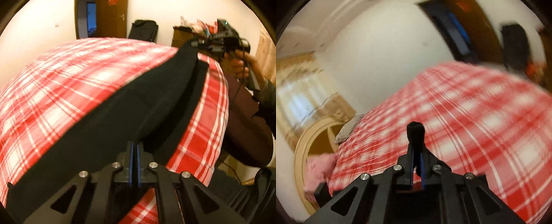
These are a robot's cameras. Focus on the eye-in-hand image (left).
the black bag at x=143, y=30 depth (from camera): 1648 mm
far object the cluttered dresser at x=186, y=36 vs pixel x=116, y=92: the cluttered dresser at x=186, y=36
measured distance pixel x=94, y=128 to the cluttered dresser at x=186, y=36: 1688 mm
distant one of pixel x=94, y=128, pixel x=129, y=169: pixel x=94, y=128
pixel x=159, y=153-to-pixel x=99, y=51 depth gap: 317 mm
farthest of pixel x=199, y=81 and pixel x=90, y=157: pixel x=199, y=81
